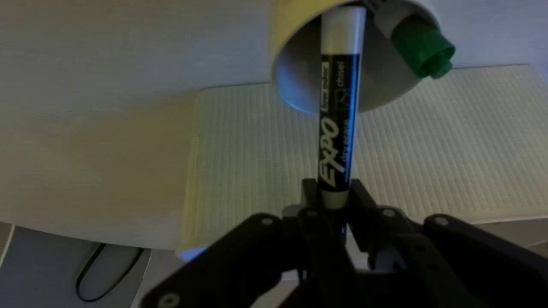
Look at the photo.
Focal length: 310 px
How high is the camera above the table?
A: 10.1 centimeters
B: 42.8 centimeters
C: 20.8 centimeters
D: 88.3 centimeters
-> C
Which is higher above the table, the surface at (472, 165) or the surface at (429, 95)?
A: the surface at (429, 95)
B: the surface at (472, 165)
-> B
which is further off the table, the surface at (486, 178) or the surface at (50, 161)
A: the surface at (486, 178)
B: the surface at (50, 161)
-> A
